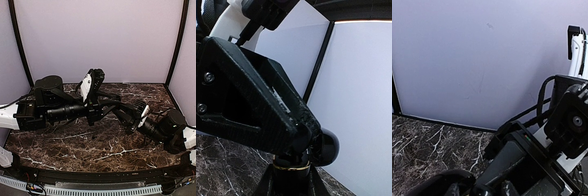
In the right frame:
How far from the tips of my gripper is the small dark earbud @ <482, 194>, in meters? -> About 0.003 m.
